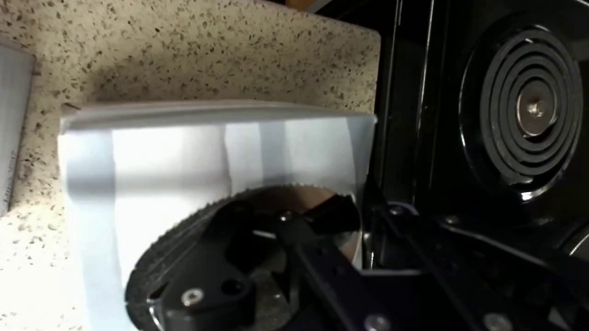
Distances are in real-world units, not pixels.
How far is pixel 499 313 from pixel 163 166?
119mm

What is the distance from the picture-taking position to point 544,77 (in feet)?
1.074

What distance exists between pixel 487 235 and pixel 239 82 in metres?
0.208

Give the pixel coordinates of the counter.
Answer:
(207, 50)

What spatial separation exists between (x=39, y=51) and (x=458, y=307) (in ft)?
0.875

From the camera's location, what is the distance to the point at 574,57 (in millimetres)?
349

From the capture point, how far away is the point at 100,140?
4.94 inches

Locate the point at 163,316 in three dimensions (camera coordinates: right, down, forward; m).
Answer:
(-0.032, 0.036, 0.080)

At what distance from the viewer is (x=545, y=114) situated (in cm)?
33.3

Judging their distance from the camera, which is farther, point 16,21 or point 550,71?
point 550,71

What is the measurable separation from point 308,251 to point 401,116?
0.225m

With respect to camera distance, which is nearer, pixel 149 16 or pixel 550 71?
pixel 149 16

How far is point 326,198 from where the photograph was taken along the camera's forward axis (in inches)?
6.45

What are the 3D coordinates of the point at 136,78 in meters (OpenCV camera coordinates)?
(-0.114, -0.062, 0.239)

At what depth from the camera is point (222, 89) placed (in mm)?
264

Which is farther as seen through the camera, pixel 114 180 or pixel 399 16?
pixel 399 16

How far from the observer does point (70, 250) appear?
0.231 metres

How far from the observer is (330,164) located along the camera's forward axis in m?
0.163
